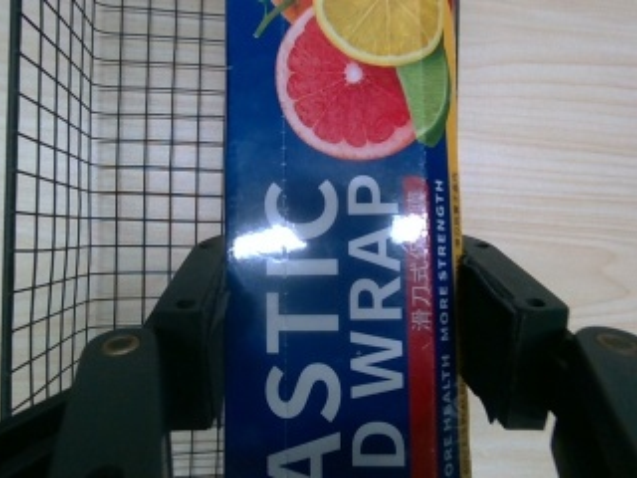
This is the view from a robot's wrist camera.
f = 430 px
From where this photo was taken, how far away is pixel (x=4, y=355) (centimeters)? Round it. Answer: about 13cm
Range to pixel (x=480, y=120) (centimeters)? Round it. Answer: about 25cm
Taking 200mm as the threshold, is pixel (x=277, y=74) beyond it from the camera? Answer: no
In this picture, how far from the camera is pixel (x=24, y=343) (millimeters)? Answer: about 199mm
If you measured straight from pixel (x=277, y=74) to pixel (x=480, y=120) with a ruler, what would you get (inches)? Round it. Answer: about 7in
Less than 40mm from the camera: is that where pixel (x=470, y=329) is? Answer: no
